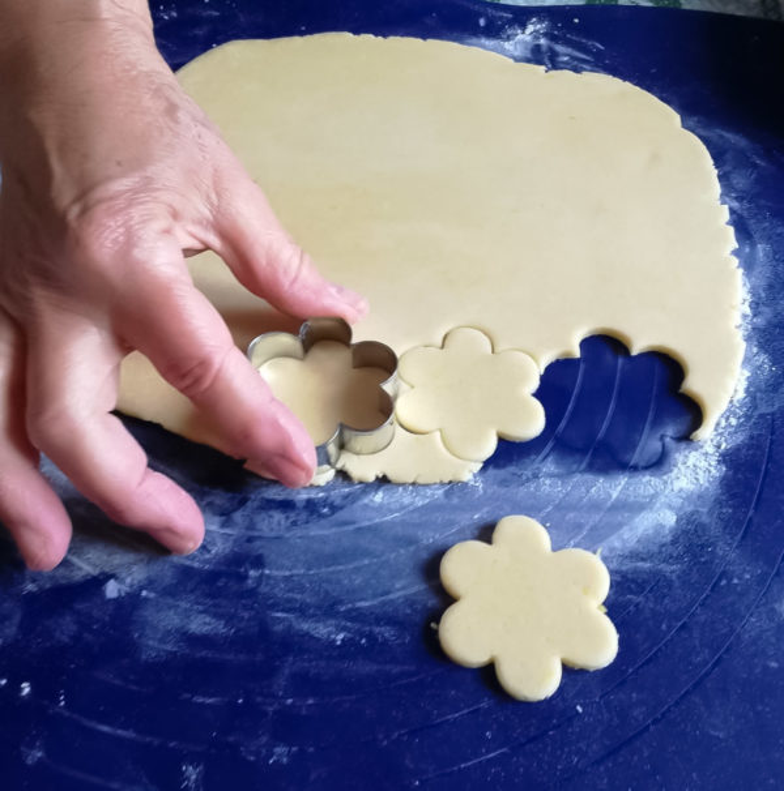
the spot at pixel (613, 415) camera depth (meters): 0.402
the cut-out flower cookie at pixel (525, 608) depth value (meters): 0.354
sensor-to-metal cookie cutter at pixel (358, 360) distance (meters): 0.403
